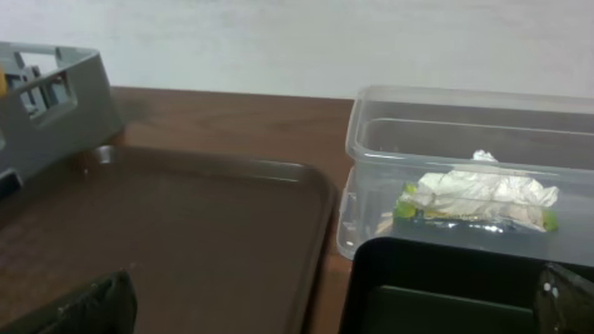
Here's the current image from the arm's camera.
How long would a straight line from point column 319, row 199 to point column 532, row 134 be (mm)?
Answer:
212 millimeters
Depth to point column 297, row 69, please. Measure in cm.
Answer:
60.5 centimeters
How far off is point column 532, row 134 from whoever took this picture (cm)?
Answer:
36.6 centimeters
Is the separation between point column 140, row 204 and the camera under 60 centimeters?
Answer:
Yes
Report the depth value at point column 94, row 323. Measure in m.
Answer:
0.086 meters
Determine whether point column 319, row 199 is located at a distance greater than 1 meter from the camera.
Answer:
No
